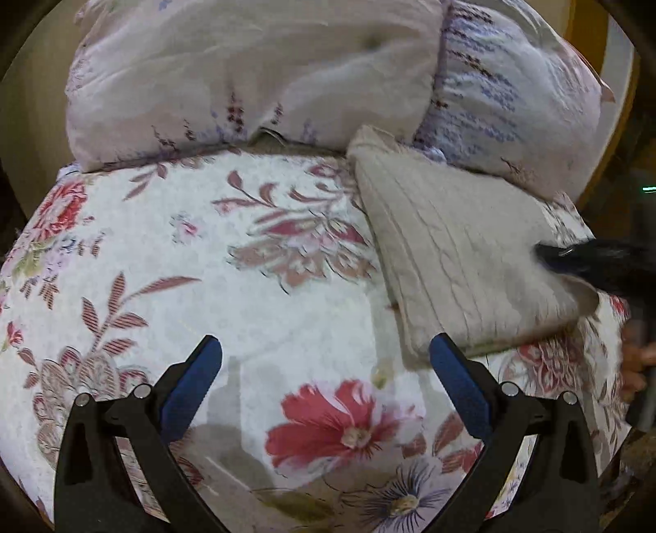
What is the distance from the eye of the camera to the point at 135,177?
0.218 meters

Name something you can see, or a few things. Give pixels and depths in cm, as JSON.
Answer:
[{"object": "bedspread", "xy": [263, 312], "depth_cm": 14.8}, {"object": "folded garment", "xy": [459, 263], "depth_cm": 13.9}, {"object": "quilt", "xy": [246, 74], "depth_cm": 20.3}]

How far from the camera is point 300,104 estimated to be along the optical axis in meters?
0.235

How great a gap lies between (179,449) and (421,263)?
0.170 metres

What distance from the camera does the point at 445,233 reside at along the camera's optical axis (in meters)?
0.149

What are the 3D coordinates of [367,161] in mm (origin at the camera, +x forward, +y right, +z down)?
(208, 35, -95)

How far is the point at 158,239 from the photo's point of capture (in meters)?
0.170

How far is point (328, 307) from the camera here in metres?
0.156

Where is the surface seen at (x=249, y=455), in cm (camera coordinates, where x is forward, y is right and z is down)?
(9.6, -3.9, 9.3)

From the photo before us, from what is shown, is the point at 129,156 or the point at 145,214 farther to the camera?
the point at 129,156

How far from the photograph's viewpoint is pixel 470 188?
0.197m

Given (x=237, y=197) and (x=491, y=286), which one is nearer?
(x=491, y=286)

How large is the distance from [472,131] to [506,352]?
31.2cm

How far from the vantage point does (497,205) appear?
0.617 ft

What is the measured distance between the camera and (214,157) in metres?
0.252

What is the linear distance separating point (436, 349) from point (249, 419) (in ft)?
0.320

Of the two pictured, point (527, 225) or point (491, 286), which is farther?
point (527, 225)

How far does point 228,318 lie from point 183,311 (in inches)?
1.22
